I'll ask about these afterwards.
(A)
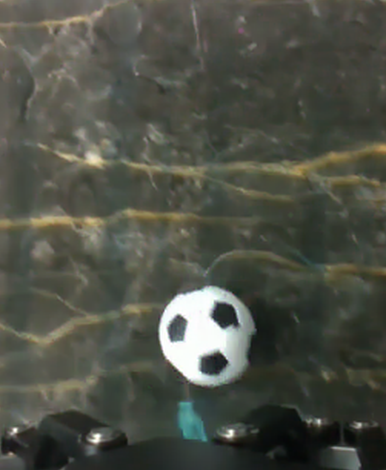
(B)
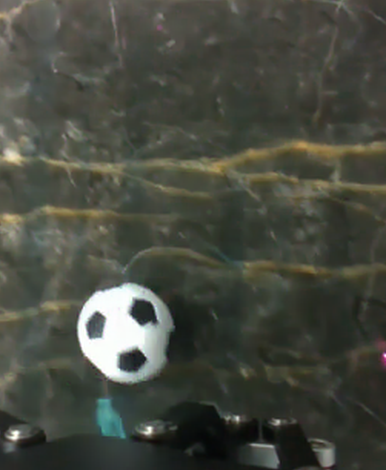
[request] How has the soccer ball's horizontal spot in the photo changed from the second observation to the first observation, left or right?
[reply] Right
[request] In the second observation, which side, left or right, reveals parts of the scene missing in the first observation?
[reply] Right
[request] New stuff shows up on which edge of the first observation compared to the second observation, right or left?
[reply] Left
